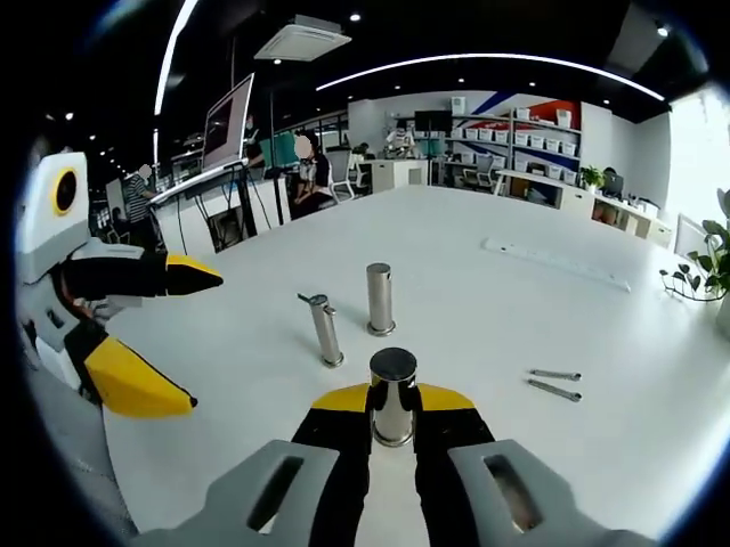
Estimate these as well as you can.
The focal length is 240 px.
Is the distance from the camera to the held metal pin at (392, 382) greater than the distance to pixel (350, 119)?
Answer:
no
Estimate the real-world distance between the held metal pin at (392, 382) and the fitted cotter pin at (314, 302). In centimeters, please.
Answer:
Close to 8.4 centimeters.
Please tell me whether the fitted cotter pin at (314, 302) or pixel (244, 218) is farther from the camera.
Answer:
Pixel (244, 218), by depth.
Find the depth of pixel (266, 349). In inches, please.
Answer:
About 7.9 inches.
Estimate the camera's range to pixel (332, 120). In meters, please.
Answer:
The depth is 5.365 meters.
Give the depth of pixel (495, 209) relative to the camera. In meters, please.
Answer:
Its depth is about 0.648 meters.
